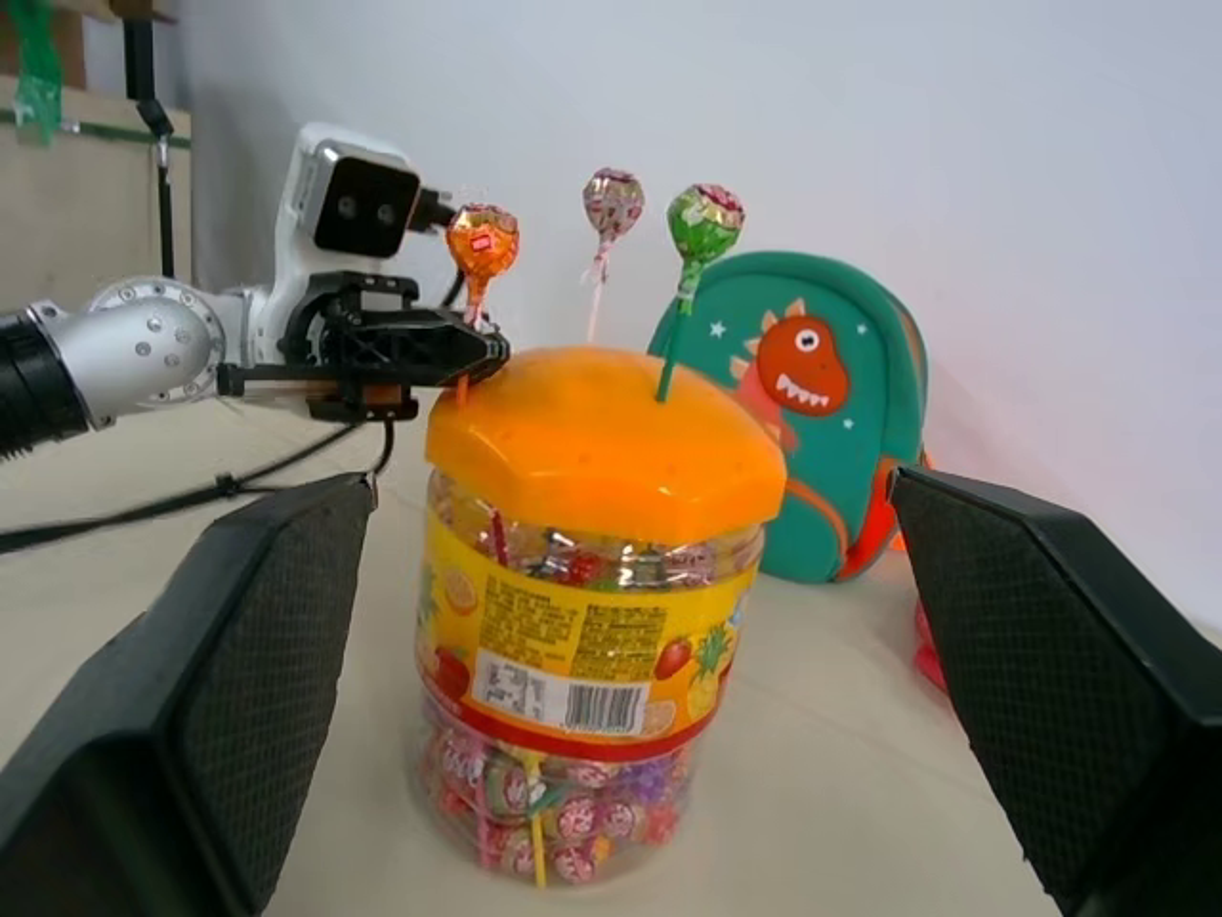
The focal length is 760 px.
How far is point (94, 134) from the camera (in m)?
1.037
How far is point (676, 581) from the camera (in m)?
0.276
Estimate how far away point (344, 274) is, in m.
0.320
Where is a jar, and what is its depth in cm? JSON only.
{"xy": [600, 511], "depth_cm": 25.5}
